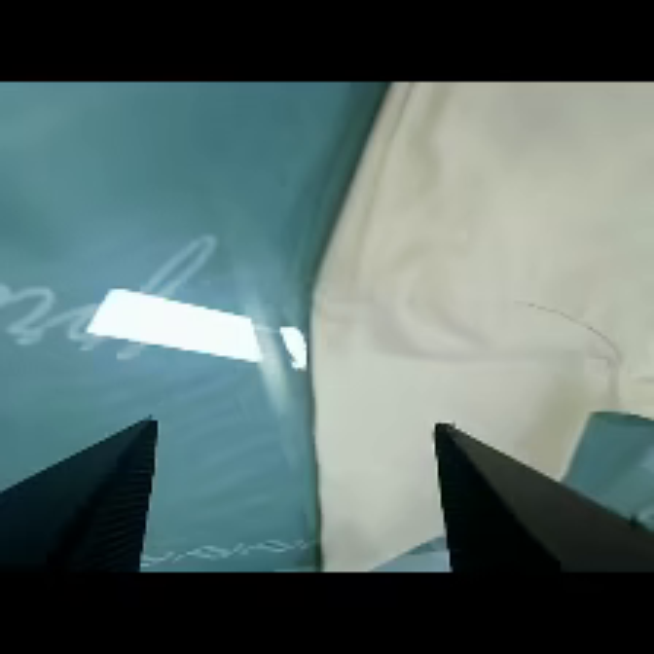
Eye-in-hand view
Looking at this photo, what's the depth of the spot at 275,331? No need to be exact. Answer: About 243 mm
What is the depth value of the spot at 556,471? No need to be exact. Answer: About 419 mm
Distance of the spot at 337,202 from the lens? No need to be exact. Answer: About 222 mm
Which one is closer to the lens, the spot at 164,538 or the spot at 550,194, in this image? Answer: The spot at 550,194
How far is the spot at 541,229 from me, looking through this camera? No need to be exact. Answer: About 255 mm
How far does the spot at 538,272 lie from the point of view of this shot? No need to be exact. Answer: About 272 mm
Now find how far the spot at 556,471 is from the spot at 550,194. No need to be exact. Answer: About 226 mm
